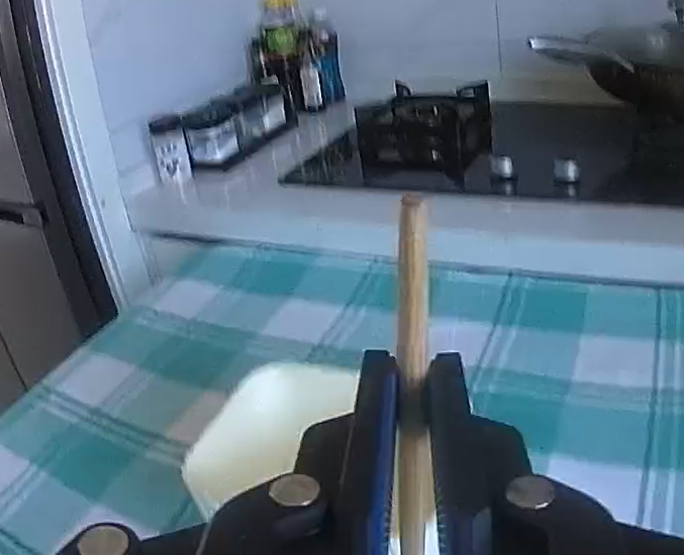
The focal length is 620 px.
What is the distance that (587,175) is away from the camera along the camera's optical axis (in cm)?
79.8

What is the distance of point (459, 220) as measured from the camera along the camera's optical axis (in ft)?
2.469

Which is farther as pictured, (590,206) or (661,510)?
(590,206)

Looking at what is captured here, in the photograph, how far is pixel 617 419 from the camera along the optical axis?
50.1 centimetres

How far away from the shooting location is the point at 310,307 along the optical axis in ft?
2.434

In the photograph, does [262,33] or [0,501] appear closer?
[0,501]

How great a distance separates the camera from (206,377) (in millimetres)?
652

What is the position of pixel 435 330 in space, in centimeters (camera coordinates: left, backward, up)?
(-10.0, -66.0, -5.8)

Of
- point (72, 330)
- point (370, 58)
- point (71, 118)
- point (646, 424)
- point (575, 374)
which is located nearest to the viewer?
point (646, 424)

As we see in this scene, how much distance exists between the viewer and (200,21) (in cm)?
107.2

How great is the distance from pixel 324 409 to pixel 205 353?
0.953 ft

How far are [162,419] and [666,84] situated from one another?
71.8 cm

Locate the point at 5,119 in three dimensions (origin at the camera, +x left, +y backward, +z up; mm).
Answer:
(604, -960, 259)

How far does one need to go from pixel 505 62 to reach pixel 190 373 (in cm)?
88.5

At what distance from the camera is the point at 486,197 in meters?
0.797

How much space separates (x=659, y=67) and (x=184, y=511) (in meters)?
0.731

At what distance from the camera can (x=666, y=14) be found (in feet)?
3.166
